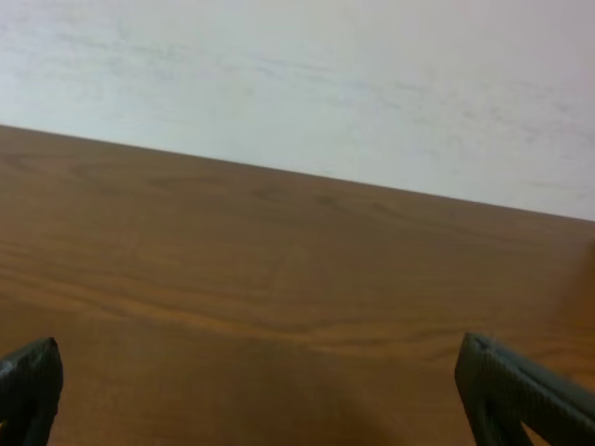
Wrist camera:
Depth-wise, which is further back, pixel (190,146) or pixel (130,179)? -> pixel (190,146)
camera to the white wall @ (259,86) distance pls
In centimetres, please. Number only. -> 53.6
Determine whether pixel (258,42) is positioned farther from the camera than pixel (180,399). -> yes
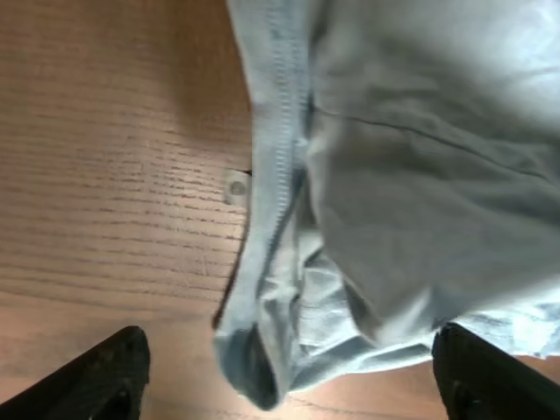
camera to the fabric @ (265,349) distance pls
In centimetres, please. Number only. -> 19.9
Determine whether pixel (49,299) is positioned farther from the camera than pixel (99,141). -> yes
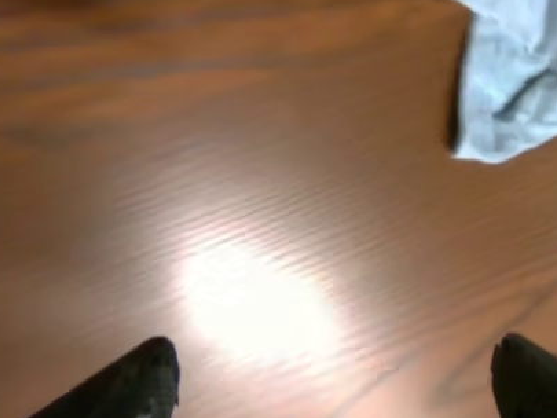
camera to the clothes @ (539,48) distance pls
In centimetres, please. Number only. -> 20.4
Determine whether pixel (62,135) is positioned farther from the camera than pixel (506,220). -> no
